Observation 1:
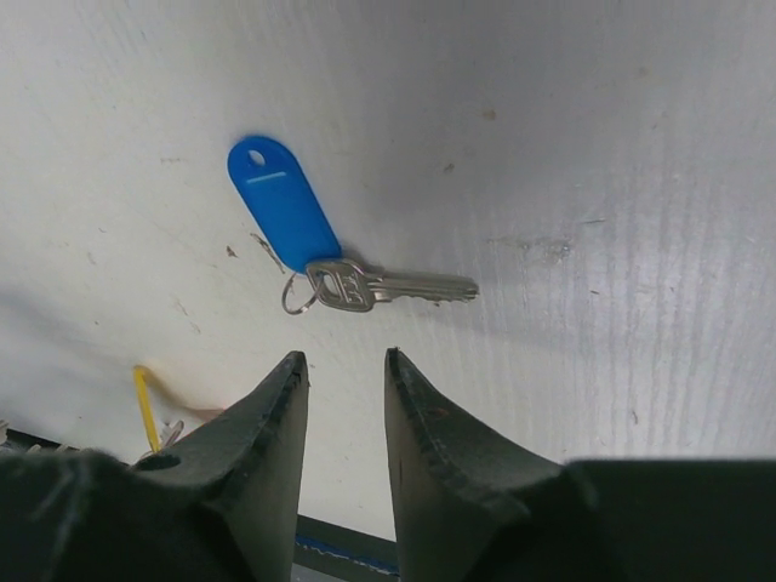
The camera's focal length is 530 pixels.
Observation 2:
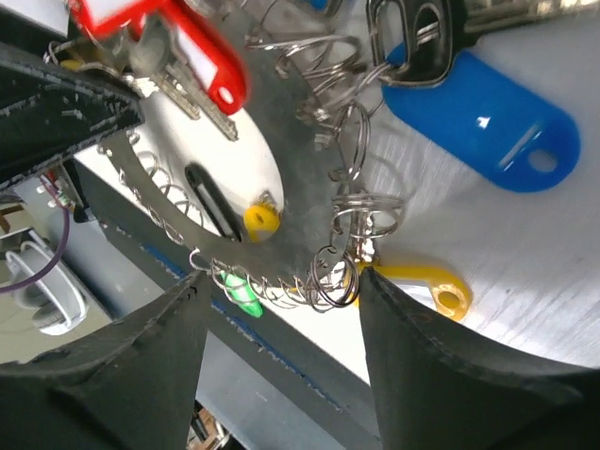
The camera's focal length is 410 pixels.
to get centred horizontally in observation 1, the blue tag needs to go right.
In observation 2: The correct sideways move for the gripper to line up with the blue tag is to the right.
